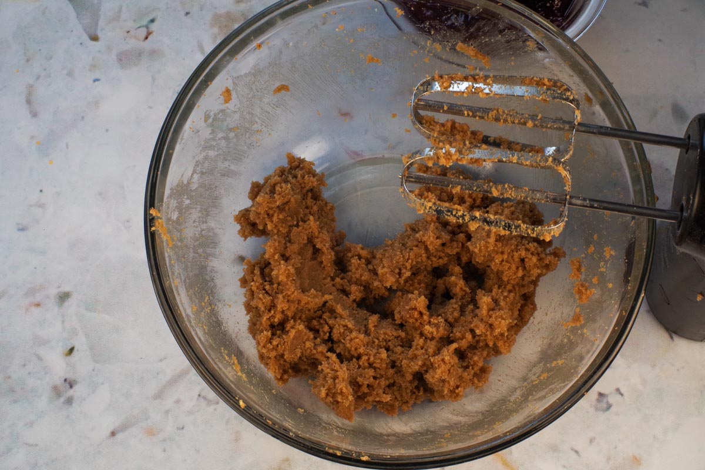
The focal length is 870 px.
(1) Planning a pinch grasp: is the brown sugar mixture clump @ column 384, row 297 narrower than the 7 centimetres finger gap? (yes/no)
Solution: no
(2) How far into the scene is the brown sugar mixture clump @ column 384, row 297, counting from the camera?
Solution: 50.7 centimetres
